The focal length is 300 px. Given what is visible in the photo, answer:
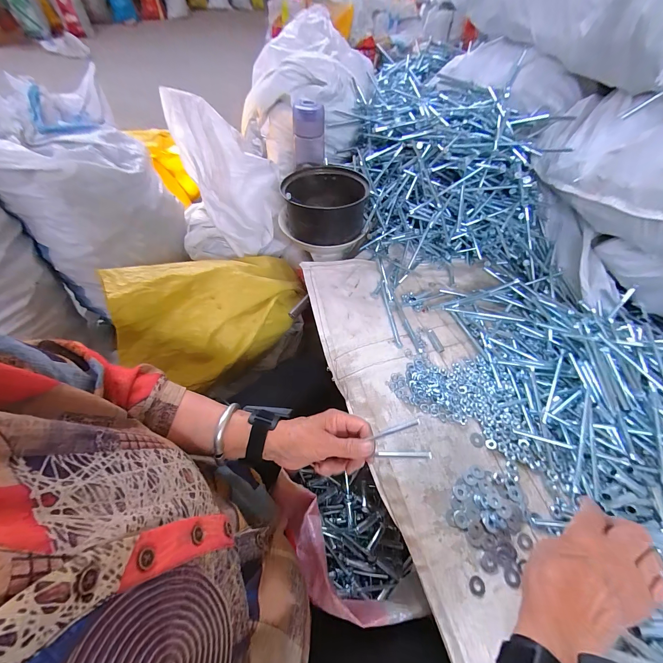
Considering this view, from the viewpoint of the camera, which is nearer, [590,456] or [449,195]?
[590,456]

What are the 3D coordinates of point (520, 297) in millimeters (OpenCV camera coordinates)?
(362, -65, 564)

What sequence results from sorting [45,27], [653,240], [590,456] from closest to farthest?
[590,456], [653,240], [45,27]

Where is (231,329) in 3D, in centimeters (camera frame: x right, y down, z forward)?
(-18.8, -0.4, 55.3)

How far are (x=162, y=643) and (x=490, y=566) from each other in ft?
1.105

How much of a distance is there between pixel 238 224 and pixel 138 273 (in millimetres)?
235

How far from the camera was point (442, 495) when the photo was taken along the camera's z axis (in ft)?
1.250

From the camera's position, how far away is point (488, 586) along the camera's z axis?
0.328m

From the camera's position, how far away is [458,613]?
0.312 m

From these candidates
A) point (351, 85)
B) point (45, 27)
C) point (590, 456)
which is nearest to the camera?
point (590, 456)

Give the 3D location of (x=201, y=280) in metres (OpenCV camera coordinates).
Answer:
(-0.226, -0.089, 0.511)

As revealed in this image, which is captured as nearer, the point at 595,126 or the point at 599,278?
the point at 595,126

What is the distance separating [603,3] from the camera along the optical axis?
1.344 feet

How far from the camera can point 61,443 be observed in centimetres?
20.8

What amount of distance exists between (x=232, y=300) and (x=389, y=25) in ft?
7.058

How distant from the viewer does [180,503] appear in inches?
9.80

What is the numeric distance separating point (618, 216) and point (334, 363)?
488 millimetres

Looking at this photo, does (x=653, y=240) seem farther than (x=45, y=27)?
No

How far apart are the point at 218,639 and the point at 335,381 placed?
0.315 metres

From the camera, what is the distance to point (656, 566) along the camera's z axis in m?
0.265

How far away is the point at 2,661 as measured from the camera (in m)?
0.124

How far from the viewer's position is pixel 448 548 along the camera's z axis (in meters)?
0.347

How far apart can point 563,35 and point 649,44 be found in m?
0.163
